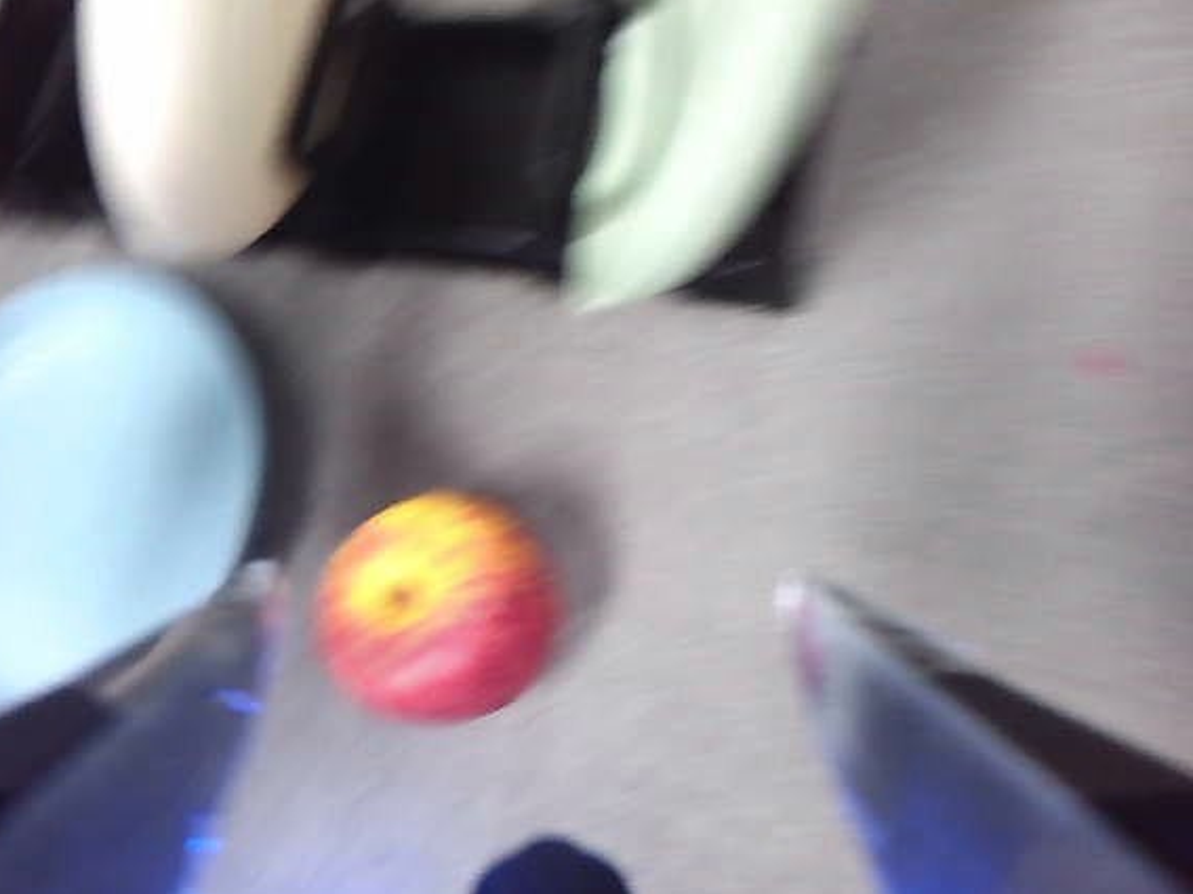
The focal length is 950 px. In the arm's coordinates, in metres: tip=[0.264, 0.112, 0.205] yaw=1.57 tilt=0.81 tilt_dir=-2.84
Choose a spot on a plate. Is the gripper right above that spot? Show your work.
Plate: pixel (59, 482)
Where the gripper would land: (707, 718)
Error right in the image ≈ -0.273 m
Error up in the image ≈ 0.100 m
Image right, in the arm's axes = (cos(yaw), sin(yaw)) = (cos(1.57), sin(1.57)) = (0.001, 1.000)
Image up, in the arm's axes = (-sin(yaw), cos(yaw)) = (-1.000, 0.001)
Move = error right * image right + error up * image up = -0.273 * (0.001, 1.000) + 0.100 * (-1.000, 0.001) = (-0.100, -0.273) m
Goal = tip + move = (0.264, 0.112) + (-0.100, -0.273) = (0.164, -0.161) m
Length of the move = sqrt((-0.100)^2 + (-0.273)^2) = 0.291 m
Lined up (within 0.02 m)? 0.291 >= 0.02, so no
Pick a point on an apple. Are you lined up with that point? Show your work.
Apple: pixel (438, 608)
Where the gripper would land: (707, 718)
Error right in the image ≈ -0.068 m
Error up in the image ≈ 0.025 m
Image right, in the arm's axes = (cos(yaw), sin(yaw)) = (cos(1.57), sin(1.57)) = (0.001, 1.000)
Image up, in the arm's axes = (-sin(yaw), cos(yaw)) = (-1.000, 0.001)
Move = error right * image right + error up * image up = -0.068 * (0.001, 1.000) + 0.025 * (-1.000, 0.001) = (-0.025, -0.068) m
Goal = tip + move = (0.264, 0.112) + (-0.025, -0.068) = (0.239, 0.044) m
Length of the move = sqrt((-0.025)^2 + (-0.068)^2) = 0.072 m
Lined up (within 0.02 m)? 0.072 >= 0.02, so no
